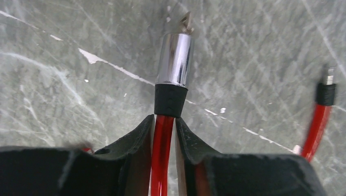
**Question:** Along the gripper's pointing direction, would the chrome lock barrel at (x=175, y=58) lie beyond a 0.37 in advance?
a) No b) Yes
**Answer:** b) Yes

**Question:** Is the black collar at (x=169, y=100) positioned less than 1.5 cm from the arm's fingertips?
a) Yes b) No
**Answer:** b) No

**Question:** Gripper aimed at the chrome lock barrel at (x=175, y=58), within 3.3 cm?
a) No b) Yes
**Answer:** a) No

